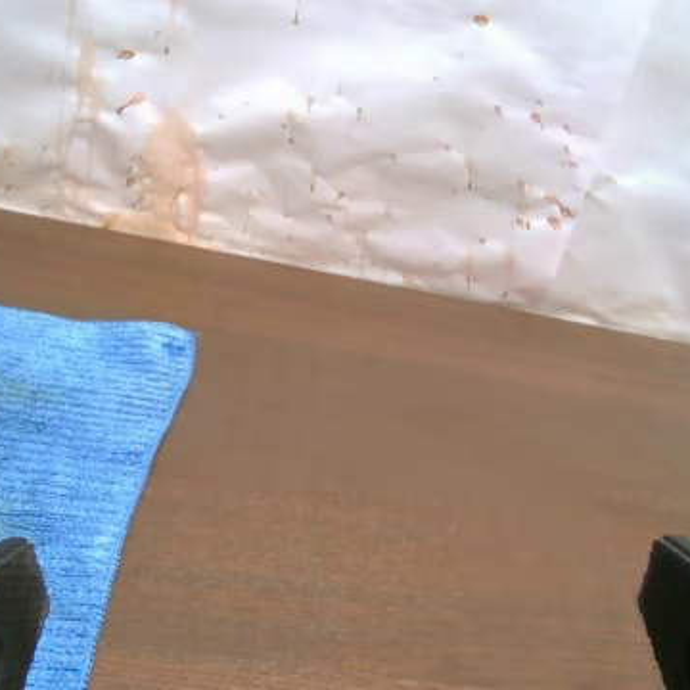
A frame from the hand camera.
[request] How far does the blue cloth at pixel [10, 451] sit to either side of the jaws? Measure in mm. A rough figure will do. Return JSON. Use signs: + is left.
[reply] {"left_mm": 181}
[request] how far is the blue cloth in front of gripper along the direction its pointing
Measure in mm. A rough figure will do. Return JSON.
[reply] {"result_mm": 186}
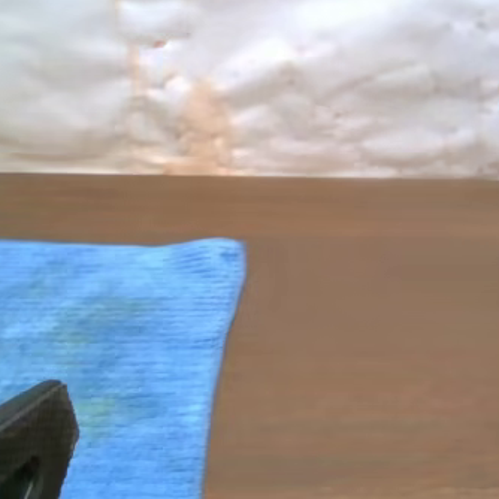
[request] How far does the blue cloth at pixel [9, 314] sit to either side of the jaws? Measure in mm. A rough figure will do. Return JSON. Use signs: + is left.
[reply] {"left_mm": 241}
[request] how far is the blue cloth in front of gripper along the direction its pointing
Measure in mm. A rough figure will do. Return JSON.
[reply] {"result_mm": 224}
